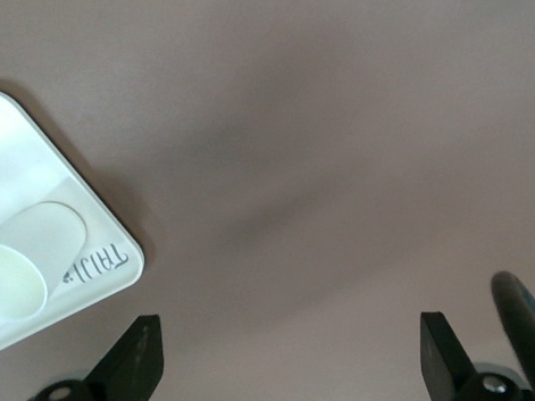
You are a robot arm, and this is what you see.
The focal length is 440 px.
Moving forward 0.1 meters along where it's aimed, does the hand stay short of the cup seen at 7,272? Yes
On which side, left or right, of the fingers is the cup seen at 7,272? Left
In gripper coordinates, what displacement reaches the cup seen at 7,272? Left 0.248 meters / down 0.057 meters / forward 0.197 meters
